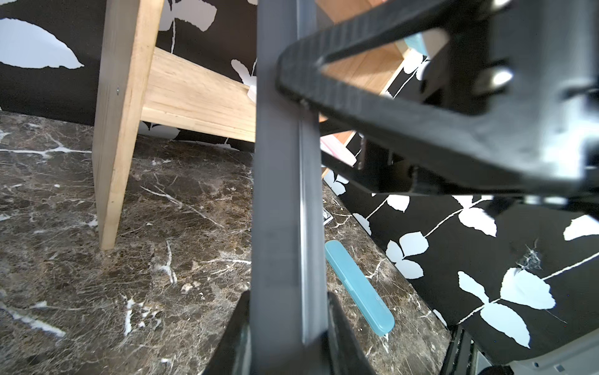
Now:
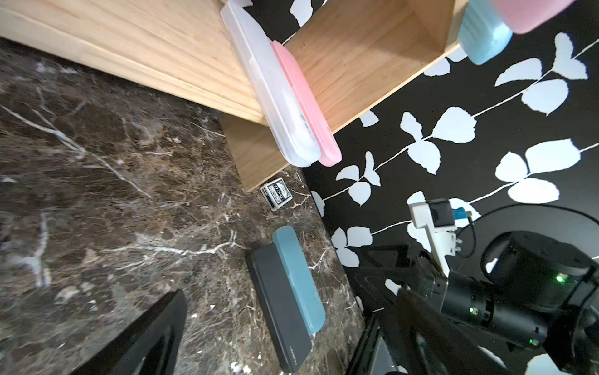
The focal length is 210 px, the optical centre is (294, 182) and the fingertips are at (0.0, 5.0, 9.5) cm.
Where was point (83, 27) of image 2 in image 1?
[193, 114]
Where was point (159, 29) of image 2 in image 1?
[221, 109]
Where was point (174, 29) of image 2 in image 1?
[226, 107]
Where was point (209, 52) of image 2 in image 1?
[246, 113]
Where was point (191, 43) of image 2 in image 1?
[235, 111]
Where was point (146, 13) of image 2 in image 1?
[213, 104]
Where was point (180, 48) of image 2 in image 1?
[231, 115]
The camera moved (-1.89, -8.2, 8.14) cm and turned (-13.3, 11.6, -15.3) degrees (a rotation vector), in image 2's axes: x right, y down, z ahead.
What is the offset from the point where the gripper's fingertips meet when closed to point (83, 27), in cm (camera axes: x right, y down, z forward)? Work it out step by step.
Same point in image 1: (193, 114)
Lens distortion: small
Without the rotation = (193, 114) rotated by (13.3, -11.6, 15.3) degrees = (151, 1)
Shift in x = 151 − 83 = 68 px
Pixels from centre = 151 − 294 = -143 px
Depth = (focal length × move right − pixels from centre × move ahead) ÷ shift = (210 × (-1.89) − (-143) × 8.14) ÷ 68 = (-396.9 − (-1164.02)) ÷ 68 = 767.12 ÷ 68 = 11.3 cm
Right of the camera ≈ -11.4 cm
Down from the camera ≈ -7.9 cm
Offset = (right, down, depth) − fingertips = (-11.4, -7.9, 11.3) − (0.0, 5.0, 9.5) = (-11.4, -12.9, 1.8) cm
Between the fingers? no
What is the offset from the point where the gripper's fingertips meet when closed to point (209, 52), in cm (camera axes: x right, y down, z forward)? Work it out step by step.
Same point in image 1: (246, 113)
Lens distortion: small
Without the rotation = (246, 113) rotated by (13.3, -11.6, 15.3) degrees = (221, 28)
Shift in y = 28 − 52 = -24 px
Pixels from centre = 28 − 182 = -154 px
Depth = (focal length × move down − pixels from centre × move ahead) ÷ shift = (210 × (-8.2) − (-154) × 8.14) ÷ (-24) = (-1722 − (-1253.56)) ÷ (-24) = -468.44 ÷ (-24) = 19.5 cm
Right of the camera ≈ -7.9 cm
Down from the camera ≈ -11.2 cm
Offset = (right, down, depth) − fingertips = (-7.9, -11.2, 19.5) − (0.0, 5.0, 9.5) = (-7.9, -16.2, 10.0) cm
Between the fingers? no
